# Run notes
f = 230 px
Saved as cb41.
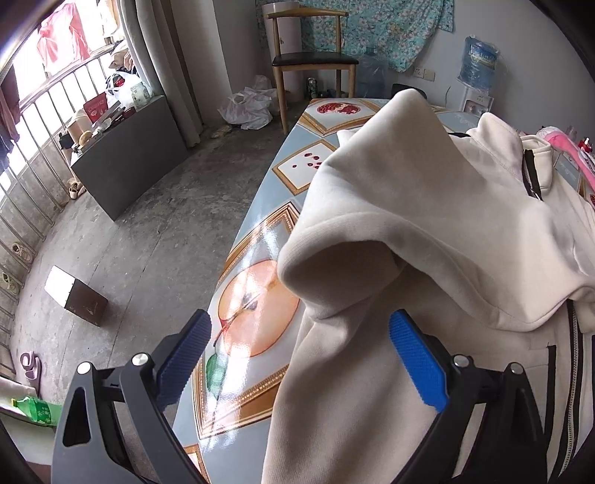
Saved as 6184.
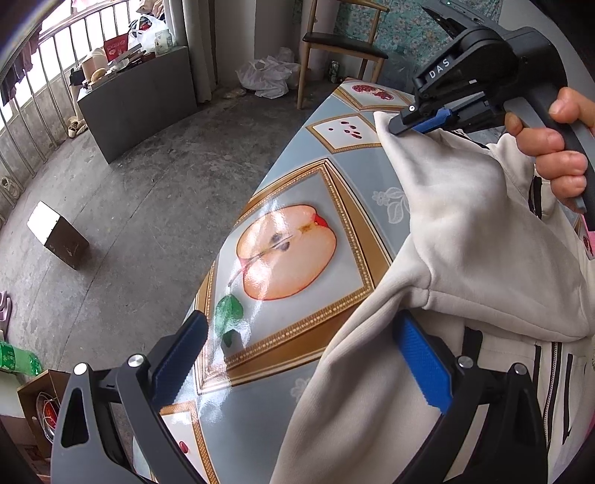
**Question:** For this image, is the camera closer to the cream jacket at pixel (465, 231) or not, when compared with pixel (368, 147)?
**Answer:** Yes.

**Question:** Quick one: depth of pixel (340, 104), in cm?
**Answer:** Pixel (340, 104) has a depth from the camera of 24.0 cm.

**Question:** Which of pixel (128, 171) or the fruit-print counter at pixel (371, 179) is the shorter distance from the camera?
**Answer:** Between pixel (128, 171) and the fruit-print counter at pixel (371, 179), the lens is nearest to the fruit-print counter at pixel (371, 179).

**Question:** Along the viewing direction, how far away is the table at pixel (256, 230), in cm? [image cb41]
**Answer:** The camera sees the table at pixel (256, 230) at a depth of 18.6 cm.

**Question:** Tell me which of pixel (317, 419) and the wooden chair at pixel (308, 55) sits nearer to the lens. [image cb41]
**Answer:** From the camera's viewpoint, the closer of pixel (317, 419) and the wooden chair at pixel (308, 55) is pixel (317, 419).

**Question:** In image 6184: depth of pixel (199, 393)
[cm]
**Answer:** In camera coordinates, pixel (199, 393) has a depth of 10.0 cm.

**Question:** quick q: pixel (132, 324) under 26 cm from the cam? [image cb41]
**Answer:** No.

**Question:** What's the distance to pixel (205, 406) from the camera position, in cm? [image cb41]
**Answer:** The range from the camera to pixel (205, 406) is 11.4 cm.

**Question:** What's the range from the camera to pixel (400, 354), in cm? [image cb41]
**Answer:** The distance from the camera to pixel (400, 354) is 9.2 cm.

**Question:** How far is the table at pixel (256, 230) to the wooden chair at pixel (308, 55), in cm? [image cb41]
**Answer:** The wooden chair at pixel (308, 55) lies at a distance from the table at pixel (256, 230) of about 117.3 cm.

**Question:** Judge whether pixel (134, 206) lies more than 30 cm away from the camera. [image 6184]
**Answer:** Yes.

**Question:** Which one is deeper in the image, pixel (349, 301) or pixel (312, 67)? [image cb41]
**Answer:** Looking at pixel (312, 67) and pixel (349, 301), the one further back is pixel (312, 67).

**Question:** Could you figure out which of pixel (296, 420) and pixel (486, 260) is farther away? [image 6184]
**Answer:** For pixel (296, 420) versus pixel (486, 260), the deeper object is pixel (486, 260).

